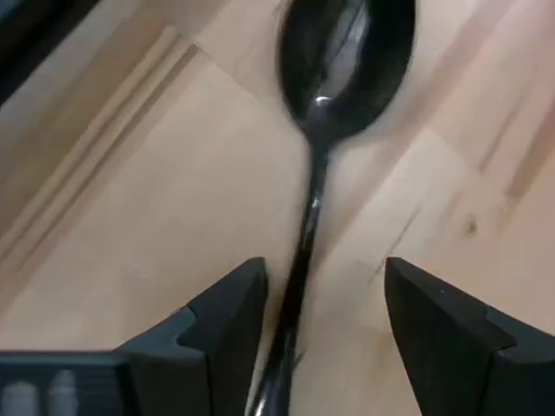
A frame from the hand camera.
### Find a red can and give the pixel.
This image doesn't seem to have a red can in it.

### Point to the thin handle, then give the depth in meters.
(305, 250), 0.102m

